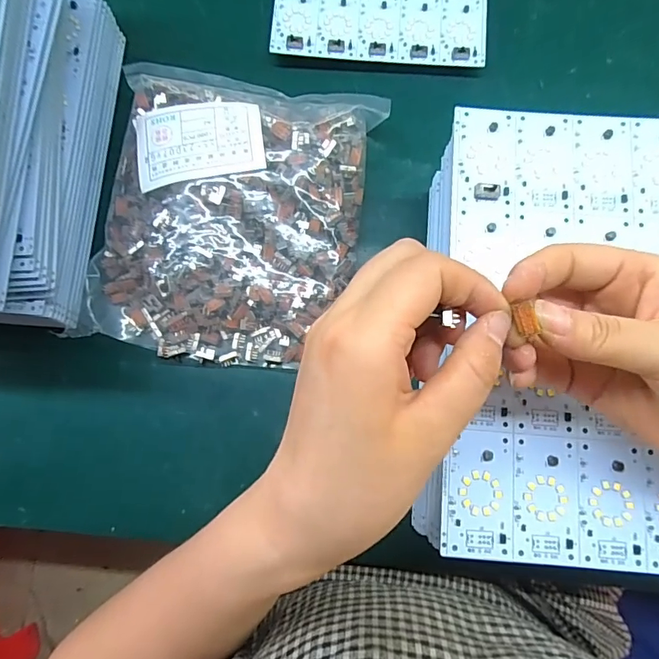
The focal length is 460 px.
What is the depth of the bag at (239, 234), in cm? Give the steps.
Opposite edges: (256, 85), (208, 362)
True size: about 19.6 cm
Apparent size = sqrt((256 - 208)^2 + (362 - 85)^2) = 281 px
Depth = focal length * true size / apparent size = 460 * 19.6 / 281 = 32.1 cm
